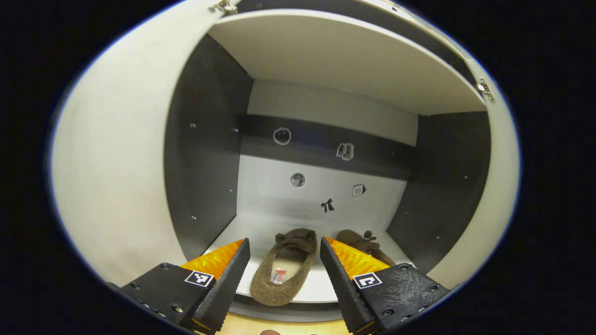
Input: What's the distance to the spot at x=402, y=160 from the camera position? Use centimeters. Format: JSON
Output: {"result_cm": 38.2}
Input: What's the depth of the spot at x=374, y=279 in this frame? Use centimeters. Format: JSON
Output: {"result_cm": 6.0}
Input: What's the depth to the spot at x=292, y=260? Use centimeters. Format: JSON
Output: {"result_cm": 21.3}
